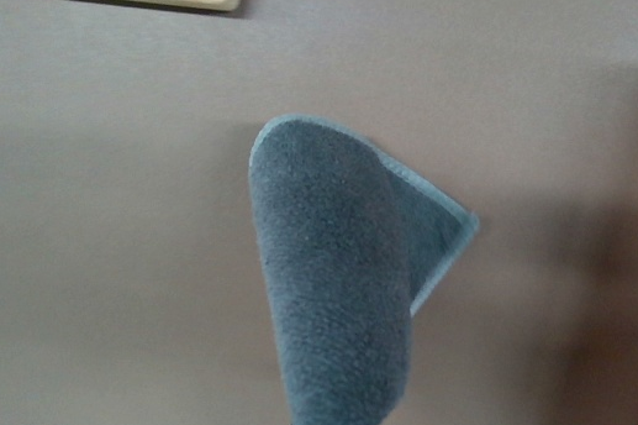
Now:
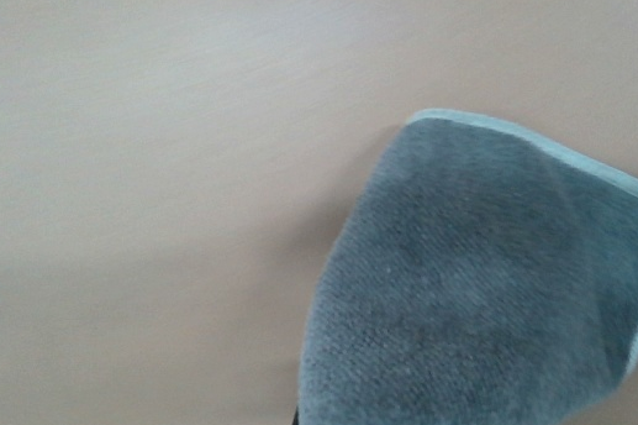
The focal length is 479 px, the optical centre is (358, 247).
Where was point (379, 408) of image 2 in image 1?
moved
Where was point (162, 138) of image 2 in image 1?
out of view
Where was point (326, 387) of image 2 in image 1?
moved
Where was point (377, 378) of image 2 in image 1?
moved
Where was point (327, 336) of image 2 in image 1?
moved
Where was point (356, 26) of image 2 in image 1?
out of view
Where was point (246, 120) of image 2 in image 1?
out of view
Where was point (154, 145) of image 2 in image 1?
out of view
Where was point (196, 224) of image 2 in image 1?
out of view
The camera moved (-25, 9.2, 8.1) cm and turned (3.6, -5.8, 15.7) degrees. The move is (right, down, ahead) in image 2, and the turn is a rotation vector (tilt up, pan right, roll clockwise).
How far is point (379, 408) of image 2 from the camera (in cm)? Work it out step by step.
Same point in image 1: it moved, so can't triangulate
Estimated depth ≈ 11.8 cm
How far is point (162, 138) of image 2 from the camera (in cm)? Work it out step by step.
Same point in image 1: out of view, so can't triangulate
Estimated depth ≈ 19.1 cm
